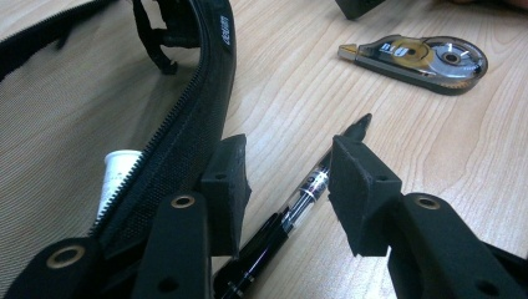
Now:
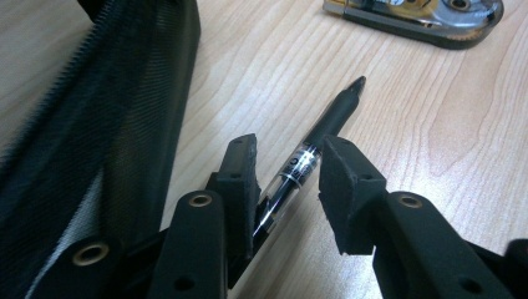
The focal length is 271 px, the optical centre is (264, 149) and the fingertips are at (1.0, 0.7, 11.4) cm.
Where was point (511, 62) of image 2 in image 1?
[495, 109]
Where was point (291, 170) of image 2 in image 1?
[308, 186]
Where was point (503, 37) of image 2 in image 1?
[489, 87]
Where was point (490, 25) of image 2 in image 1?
[476, 77]
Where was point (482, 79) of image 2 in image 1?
[470, 121]
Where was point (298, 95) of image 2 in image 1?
[314, 125]
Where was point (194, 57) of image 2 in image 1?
[231, 89]
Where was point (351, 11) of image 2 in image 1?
[361, 59]
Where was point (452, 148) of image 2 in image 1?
[443, 178]
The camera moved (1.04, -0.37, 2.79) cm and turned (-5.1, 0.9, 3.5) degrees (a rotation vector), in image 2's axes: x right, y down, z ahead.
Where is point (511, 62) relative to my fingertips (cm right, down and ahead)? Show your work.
In image 1: (495, 109)
Lens distortion: small
Without the rotation = (495, 109) rotated by (5.1, -0.9, -3.5) degrees = (489, 71)
Shift in x = 489 − 511 = -22 px
Pixels from centre = 489 − 264 = 225 px
Depth = (focal length × move right − pixels from centre × move ahead) ÷ shift = (271 × 1.04 − 225 × 2.79) ÷ (-22) = (281.84 − 627.75) ÷ (-22) = -345.91 ÷ (-22) = 15.7 cm
Right of the camera = (x − centre x) × depth ÷ focal length = (511 − 264) × 15.7 ÷ 271 = 14.3 cm
Down from the camera = (y − centre y) × depth ÷ focal length = (62 − 149) × 15.7 ÷ 271 = -5.0 cm
Offset = (right, down, depth) − fingertips = (14.3, -5.0, 15.7) − (1.0, 0.7, 11.4) = (13.3, -5.7, 4.3) cm
Is that point where the fingertips would close? no
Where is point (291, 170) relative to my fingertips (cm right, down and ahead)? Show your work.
In image 1: (308, 186)
Lens distortion: small
Without the rotation = (308, 186) rotated by (5.1, -0.9, -3.5) degrees = (305, 159)
Shift in x = 305 − 291 = 14 px
Pixels from centre = 305 − 264 = 41 px
Depth = (focal length × move right − pixels from centre × move ahead) ÷ shift = (271 × 1.04 − 41 × 2.79) ÷ 14 = (281.84 − 114.39) ÷ 14 = 167.45 ÷ 14 = 12.0 cm
Right of the camera = (x − centre x) × depth ÷ focal length = (291 − 264) × 12.0 ÷ 271 = 1.2 cm
Down from the camera = (y − centre y) × depth ÷ focal length = (170 − 149) × 12.0 ÷ 271 = 0.9 cm
Offset = (right, down, depth) − fingertips = (1.2, 0.9, 12.0) − (1.0, 0.7, 11.4) = (0.2, 0.2, 0.6) cm
Is that point where the fingertips would close? maybe
